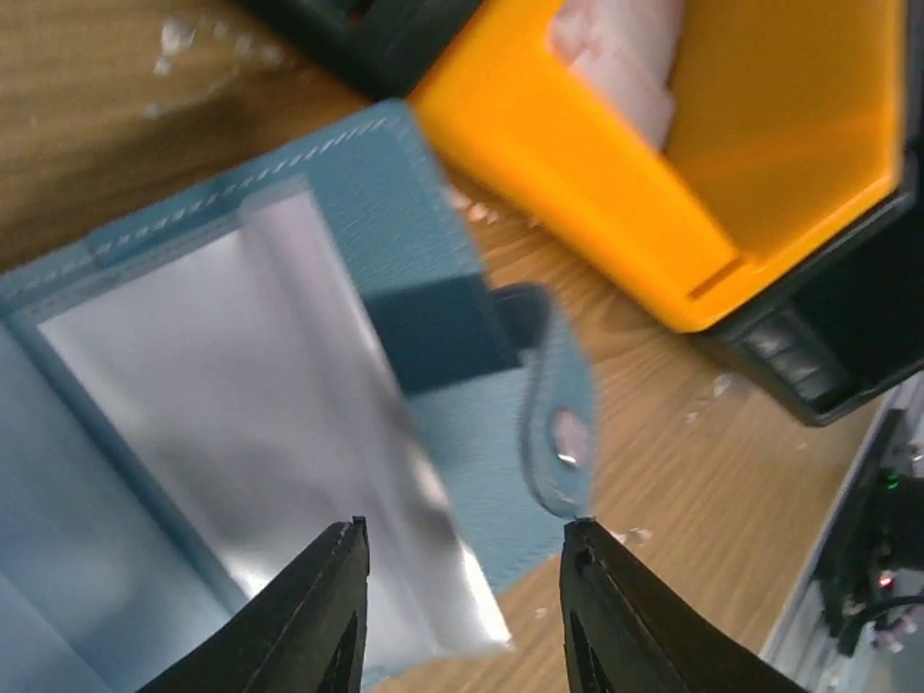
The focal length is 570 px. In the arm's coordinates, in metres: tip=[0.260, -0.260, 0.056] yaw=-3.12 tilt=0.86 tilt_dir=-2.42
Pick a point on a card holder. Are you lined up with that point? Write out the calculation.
Card holder: at (488, 367)
Going straight down, the gripper lands at: (440, 547)
Error right in the image: about 0.010 m
Error up in the image: about 0.032 m
Image right, in the arm's axes = (cos(yaw), sin(yaw)) = (cos(-3.12), sin(-3.12)) = (-1.000, -0.022)
Image up, in the arm's axes = (-sin(yaw), cos(yaw)) = (0.022, -1.000)
Move = error right * image right + error up * image up = 0.010 * (-1.000, -0.022) + 0.032 * (0.022, -1.000) = (-0.009, -0.032) m
Target = tip + move = (0.260, -0.260) + (-0.009, -0.032) = (0.251, -0.292) m
Distance to move = sqrt((-0.009)^2 + (-0.032)^2) = 0.033 m
Lined up (within 0.02 m)? 0.033 >= 0.02, so no
